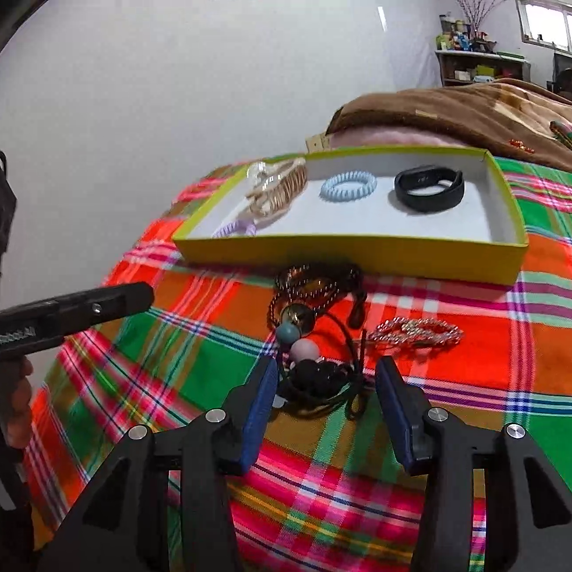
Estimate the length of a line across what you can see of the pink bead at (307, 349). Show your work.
True size ≈ 1.4 cm
Opposite edges: (290, 351), (318, 348)
Size in the image = sqrt((318 - 290)^2 + (351 - 348)^2) = 28 px
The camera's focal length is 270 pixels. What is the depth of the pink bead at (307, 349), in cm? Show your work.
Distance = focal length * true size / size in the image = 270 * 1.4 / 28 = 13.5 cm
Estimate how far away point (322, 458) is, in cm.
10.8
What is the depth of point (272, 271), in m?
0.200
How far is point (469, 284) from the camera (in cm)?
15.1
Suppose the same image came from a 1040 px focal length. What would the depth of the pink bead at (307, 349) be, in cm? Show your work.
Distance = focal length * true size / size in the image = 1040 * 1.4 / 28 = 52.0 cm
